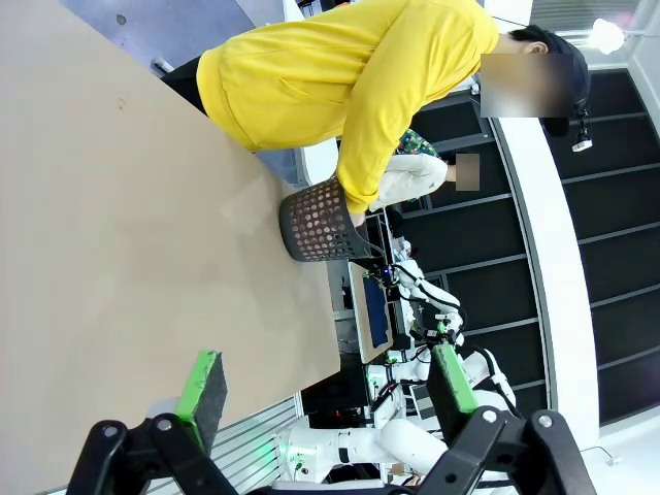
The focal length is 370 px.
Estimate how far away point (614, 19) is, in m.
2.83
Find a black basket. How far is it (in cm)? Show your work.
Location: (320, 232)
Edge pixels: (305, 190), (332, 259)
Span in the image = sqrt((332 - 305)**2 + (259 - 190)**2) = 74 px
Real span ~ 19.2 cm
Distance from the camera = focal length * real span / span in the image = 370 * 19.2 / 74 = 96.0 cm
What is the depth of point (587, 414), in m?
3.06
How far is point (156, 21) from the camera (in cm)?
183.4
